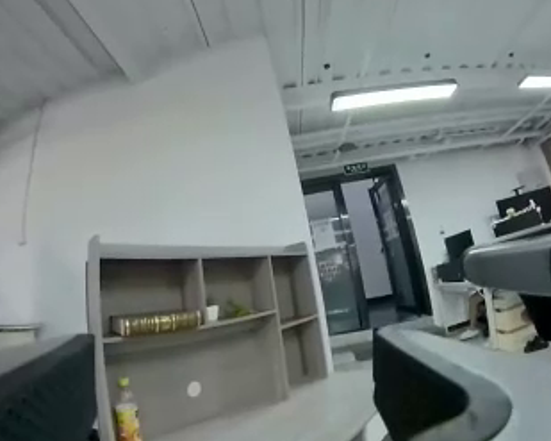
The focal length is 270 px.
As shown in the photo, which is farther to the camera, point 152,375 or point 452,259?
point 452,259

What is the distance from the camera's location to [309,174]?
406.5cm

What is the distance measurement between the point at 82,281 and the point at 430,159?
4.833 metres

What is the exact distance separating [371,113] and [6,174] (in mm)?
3711

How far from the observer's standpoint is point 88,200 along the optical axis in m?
1.453

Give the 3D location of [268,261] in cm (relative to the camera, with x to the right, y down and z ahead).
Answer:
(-2.5, 15.7, 102.1)

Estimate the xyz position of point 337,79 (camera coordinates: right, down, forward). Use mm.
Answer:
(624, -1330, 2380)

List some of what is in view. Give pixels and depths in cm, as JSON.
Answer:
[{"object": "book", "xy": [156, 322], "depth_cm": 62.4}]

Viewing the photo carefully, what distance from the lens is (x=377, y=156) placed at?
12.642 feet

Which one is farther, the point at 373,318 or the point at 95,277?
the point at 373,318

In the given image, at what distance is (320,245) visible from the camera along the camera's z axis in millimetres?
4062

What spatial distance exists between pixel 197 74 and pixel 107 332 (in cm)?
168.8

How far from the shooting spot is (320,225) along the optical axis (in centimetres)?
412.6

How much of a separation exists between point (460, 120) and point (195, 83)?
3.320 metres

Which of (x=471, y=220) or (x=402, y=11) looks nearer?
(x=402, y=11)

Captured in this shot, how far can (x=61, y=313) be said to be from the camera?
4.189 feet

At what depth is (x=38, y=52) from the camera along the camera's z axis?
1286 mm

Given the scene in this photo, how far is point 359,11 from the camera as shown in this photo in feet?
5.455
